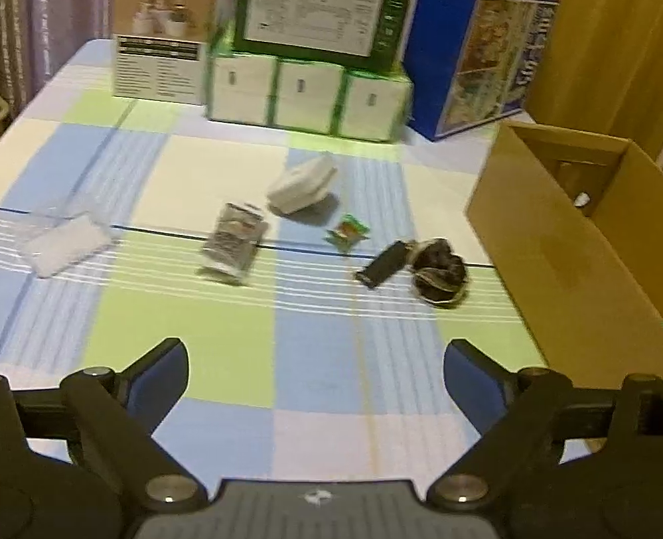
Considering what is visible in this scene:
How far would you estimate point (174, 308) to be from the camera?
393mm

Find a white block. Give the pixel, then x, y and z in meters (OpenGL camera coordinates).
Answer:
(302, 185), at (-0.027, 0.079, -0.464)

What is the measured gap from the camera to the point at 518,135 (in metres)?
0.487

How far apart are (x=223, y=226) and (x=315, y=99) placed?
242 millimetres

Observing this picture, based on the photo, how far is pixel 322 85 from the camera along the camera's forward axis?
1.895 ft

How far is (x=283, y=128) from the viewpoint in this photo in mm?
619

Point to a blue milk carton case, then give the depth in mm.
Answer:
(477, 51), 601 mm

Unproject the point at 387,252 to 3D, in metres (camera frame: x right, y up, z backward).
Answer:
(0.054, 0.016, -0.482)

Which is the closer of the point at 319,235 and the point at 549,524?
the point at 549,524

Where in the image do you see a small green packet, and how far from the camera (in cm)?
[348,231], 48.5 cm

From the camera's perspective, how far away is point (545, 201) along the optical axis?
0.417 meters

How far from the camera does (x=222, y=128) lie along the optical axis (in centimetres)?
59.4

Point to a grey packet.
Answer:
[235,243]

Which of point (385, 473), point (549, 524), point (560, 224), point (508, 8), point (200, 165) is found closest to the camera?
point (549, 524)

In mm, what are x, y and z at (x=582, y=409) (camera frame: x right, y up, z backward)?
(50, -29, -87)

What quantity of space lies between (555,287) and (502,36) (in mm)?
406

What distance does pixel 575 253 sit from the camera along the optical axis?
381mm

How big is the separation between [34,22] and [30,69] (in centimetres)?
17.7

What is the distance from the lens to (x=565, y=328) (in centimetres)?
39.7

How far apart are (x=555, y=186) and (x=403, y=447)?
0.254m

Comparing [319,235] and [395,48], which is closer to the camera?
[319,235]

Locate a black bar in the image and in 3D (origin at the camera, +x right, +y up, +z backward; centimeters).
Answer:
(384, 265), at (5.0, 0.4, -47.2)

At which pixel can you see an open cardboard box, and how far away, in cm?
(583, 257), 37.2 cm
